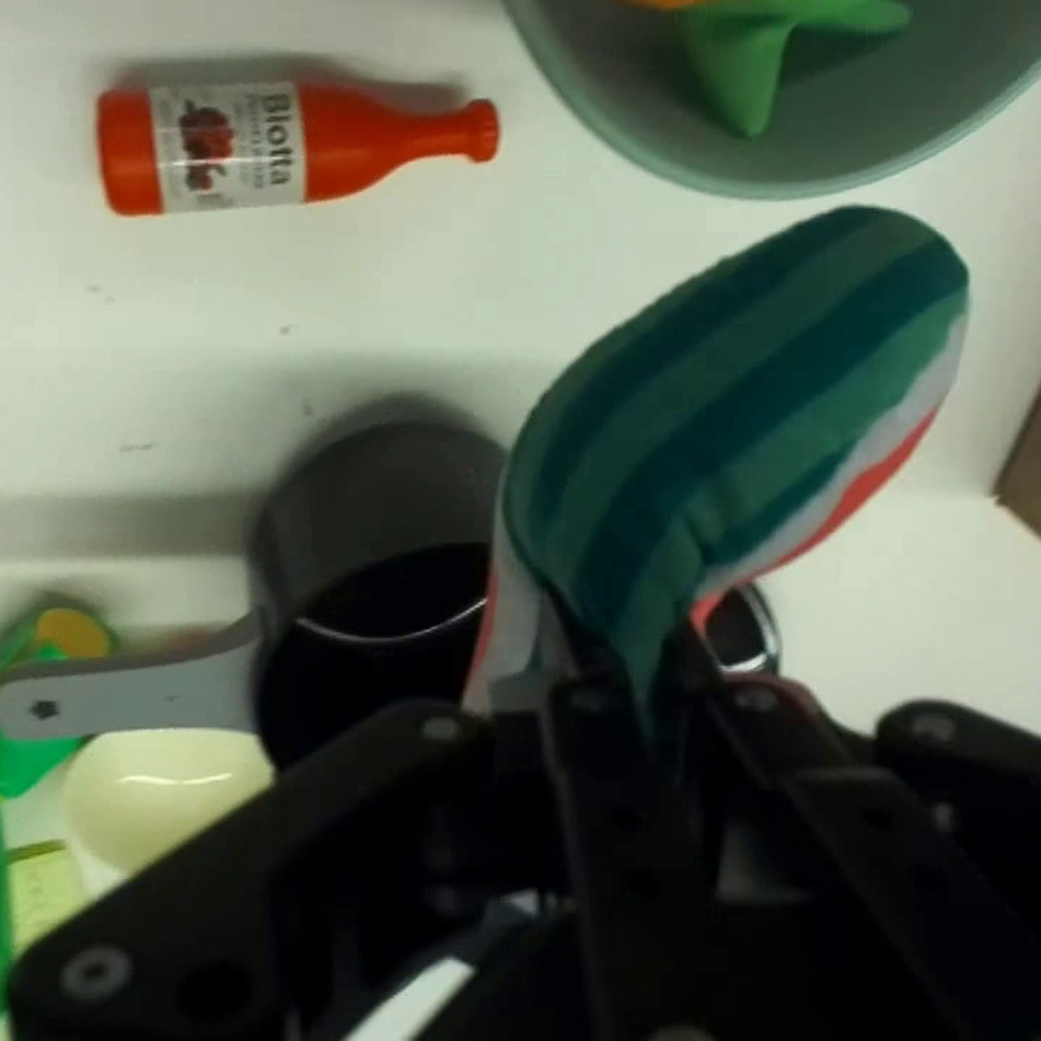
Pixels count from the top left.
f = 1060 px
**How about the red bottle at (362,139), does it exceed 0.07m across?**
no

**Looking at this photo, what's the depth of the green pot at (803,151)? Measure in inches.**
The camera is separated from the green pot at (803,151) by 10.4in.

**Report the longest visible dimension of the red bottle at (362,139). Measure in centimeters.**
Along its longest axis, the red bottle at (362,139) measures 10.9cm.

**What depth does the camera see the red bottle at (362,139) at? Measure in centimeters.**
From the lens, the red bottle at (362,139) is about 28.6cm away.

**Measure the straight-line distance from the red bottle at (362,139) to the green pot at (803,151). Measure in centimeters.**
The vector from the red bottle at (362,139) to the green pot at (803,151) has a length of 11.3cm.

